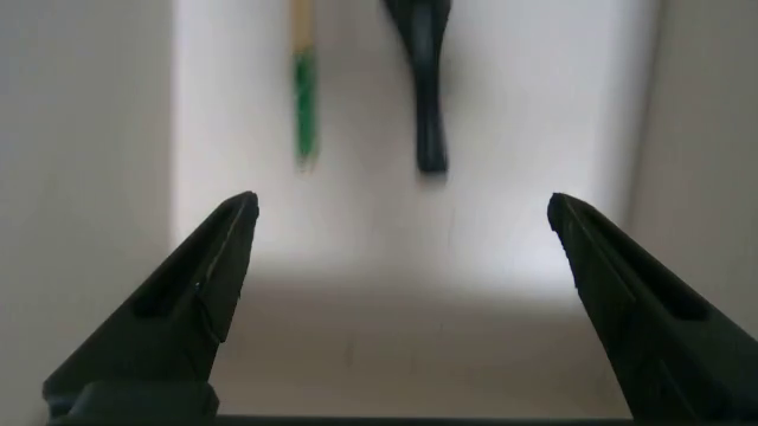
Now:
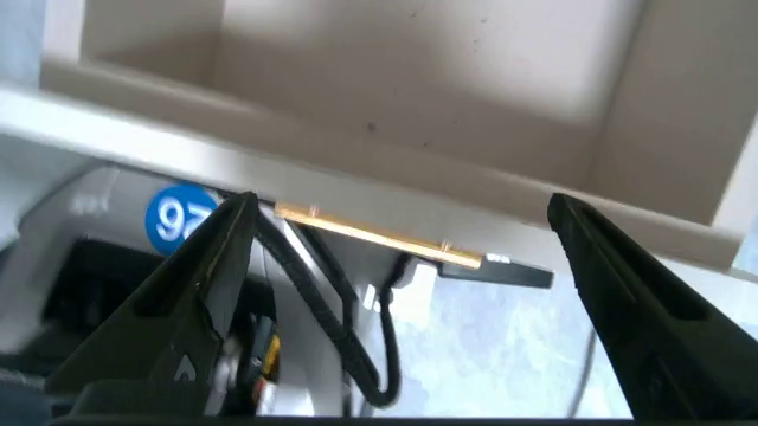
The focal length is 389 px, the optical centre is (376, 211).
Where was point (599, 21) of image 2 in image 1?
[594, 165]
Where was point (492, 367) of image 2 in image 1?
out of view
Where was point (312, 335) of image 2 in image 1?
out of view
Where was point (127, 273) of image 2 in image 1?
out of view
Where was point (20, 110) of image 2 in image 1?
out of view
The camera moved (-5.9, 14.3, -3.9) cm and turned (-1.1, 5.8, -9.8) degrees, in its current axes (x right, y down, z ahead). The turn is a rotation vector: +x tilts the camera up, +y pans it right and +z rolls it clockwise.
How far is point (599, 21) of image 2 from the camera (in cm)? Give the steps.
Match in image 1: (594, 165)
Lens distortion: small
With the camera's turn undone = (594, 165) rotated by (1.1, -5.8, 9.8) degrees = (550, 193)
Disparity in y = 193 − 21 = 172 px
Pixels from centre = 193 − 211 = -18 px
Depth = (focal length × move down − pixels from centre × move ahead) ÷ disparity = (389 × 14.3 − (-18) × (-3.9)) ÷ 172 = (5562.7 − 70.2) ÷ 172 = 5492.5 ÷ 172 = 31.9 cm
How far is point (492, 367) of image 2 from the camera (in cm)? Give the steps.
Match in image 1: out of view, so can't triangulate
Estimated depth ≈ 74.8 cm
